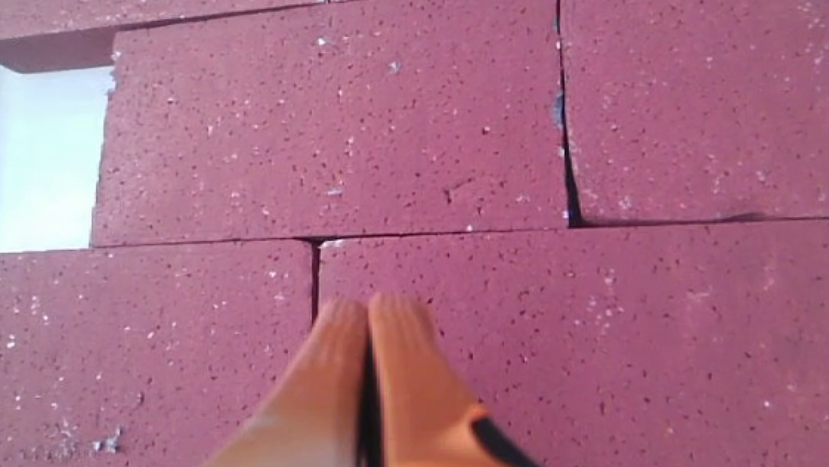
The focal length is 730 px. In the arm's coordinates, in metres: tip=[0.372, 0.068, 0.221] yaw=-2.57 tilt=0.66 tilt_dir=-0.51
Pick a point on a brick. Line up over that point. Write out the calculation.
Brick: at (707, 61)
Spot straight below the gripper: (525, 333)
Offset right in the picture ≈ 0.077 m
Offset up in the picture ≈ 0.112 m
Picture right, in the arm's axes = (cos(yaw), sin(yaw)) = (cos(-2.57), sin(-2.57)) = (-0.841, -0.541)
Picture up, in the arm's axes = (-sin(yaw), cos(yaw)) = (0.541, -0.841)
Move = offset right × picture right + offset up × picture up = 0.077 × (-0.841, -0.541) + 0.112 × (0.541, -0.841) = (-0.004, -0.136) m
Goal = tip + move = (0.372, 0.068) + (-0.004, -0.136) = (0.368, -0.068) m
Length of the move = √((-0.004)² + (-0.136)²) = 0.136 m
Lined up to begin with (within 0.02 m)? 0.136 ≥ 0.02, so no
